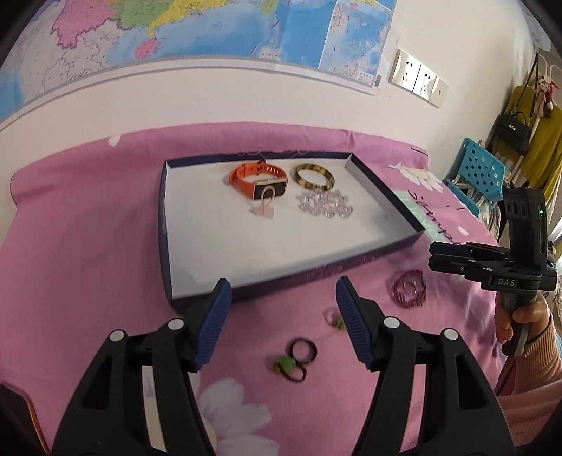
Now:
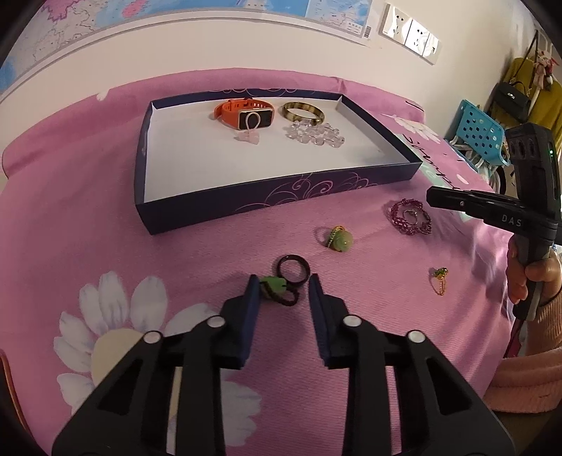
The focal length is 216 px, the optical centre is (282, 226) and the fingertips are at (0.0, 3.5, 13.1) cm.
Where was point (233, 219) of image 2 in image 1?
[255, 302]
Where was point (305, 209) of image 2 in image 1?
[317, 290]
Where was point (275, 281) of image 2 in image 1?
[287, 361]
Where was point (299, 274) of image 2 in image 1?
[307, 354]
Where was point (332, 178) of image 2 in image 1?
[342, 263]
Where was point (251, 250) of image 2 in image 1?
[270, 333]
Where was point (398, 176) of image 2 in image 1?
[402, 246]
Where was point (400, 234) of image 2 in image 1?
[398, 308]
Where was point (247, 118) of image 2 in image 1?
[262, 193]
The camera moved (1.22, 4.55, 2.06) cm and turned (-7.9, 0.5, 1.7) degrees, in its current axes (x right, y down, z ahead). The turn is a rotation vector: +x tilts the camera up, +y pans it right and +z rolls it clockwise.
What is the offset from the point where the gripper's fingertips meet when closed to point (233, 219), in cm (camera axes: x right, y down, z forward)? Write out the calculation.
In image 1: (255, 302)
Lens distortion: too large to triangulate
Depth by eye ~ 15.4 cm
Right of the camera = (x - centre x) * depth / focal length = (233 - 282) * 15.4 / 216 = -3.5 cm
Down from the camera = (y - centre y) * depth / focal length = (219 - 226) * 15.4 / 216 = -0.5 cm
Offset = (right, down, depth) - fingertips = (-3.5, -0.5, 15.4) - (0.0, 3.5, 13.1) = (-3.5, -4.0, 2.3) cm
Between the fingers? no
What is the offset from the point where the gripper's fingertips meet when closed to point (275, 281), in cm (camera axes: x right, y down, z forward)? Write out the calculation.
In image 1: (287, 361)
Lens distortion: too large to triangulate
Depth by eye ~ 12.5 cm
Right of the camera = (x - centre x) * depth / focal length = (275 - 282) * 12.5 / 216 = -0.4 cm
Down from the camera = (y - centre y) * depth / focal length = (281 - 226) * 12.5 / 216 = 3.2 cm
Offset = (right, down, depth) - fingertips = (-0.4, 3.2, 12.5) - (0.0, 3.5, 13.1) = (-0.4, -0.3, -0.6) cm
Between the fingers? yes
